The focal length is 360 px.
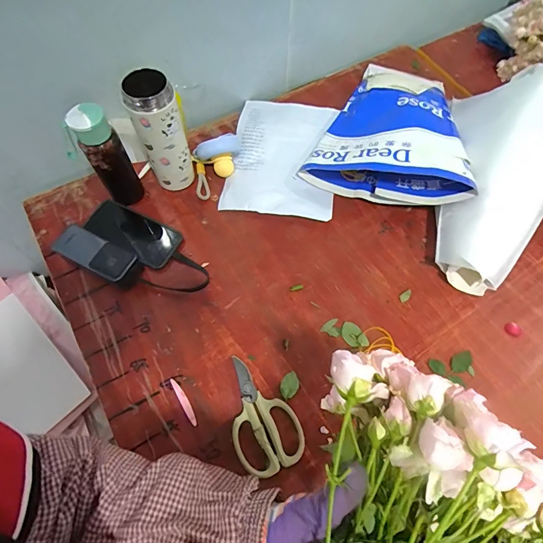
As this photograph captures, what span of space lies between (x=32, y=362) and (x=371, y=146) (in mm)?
847

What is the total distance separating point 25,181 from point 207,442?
61.0 centimetres

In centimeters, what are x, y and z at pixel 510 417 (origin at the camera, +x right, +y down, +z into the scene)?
(34.1, 20.9, 51.1)

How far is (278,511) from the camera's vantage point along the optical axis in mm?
286

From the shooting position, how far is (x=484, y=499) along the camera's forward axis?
22.6 centimetres

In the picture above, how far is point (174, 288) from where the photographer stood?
1.944 feet

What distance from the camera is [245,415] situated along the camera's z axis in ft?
1.648

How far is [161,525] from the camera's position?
0.946ft

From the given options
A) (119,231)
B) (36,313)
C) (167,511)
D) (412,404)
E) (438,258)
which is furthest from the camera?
(36,313)

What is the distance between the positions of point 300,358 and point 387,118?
48.9cm

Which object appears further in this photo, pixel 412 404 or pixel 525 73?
pixel 525 73

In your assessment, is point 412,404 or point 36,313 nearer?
point 412,404

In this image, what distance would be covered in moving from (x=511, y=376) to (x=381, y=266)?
0.251m

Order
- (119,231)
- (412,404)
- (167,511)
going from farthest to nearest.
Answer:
(119,231) > (167,511) > (412,404)

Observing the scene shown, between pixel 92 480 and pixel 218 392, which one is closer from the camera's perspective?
pixel 92 480

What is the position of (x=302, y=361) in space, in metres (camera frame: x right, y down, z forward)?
(0.046, 0.135, 0.540)

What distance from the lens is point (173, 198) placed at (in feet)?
2.213

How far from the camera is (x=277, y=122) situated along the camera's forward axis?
75.5 cm

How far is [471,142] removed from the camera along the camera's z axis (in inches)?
25.60

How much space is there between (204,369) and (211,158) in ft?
1.262

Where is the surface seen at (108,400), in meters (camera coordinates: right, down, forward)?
(-0.239, 0.190, 0.527)

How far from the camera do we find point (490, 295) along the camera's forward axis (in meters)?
0.594

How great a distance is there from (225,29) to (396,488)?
2.243 feet
